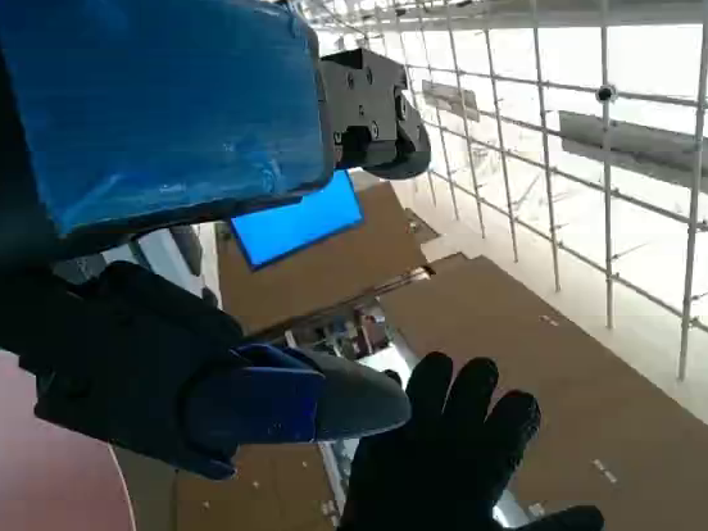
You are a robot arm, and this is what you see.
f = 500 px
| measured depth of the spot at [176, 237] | 1.2 m |
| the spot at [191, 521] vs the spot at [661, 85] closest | the spot at [191, 521] |
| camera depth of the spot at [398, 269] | 3.7 m |
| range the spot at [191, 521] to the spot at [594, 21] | 3.3 m |
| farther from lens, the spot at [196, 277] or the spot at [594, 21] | the spot at [594, 21] |
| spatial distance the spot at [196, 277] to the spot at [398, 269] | 2.6 m |
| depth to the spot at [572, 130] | 3.3 m |
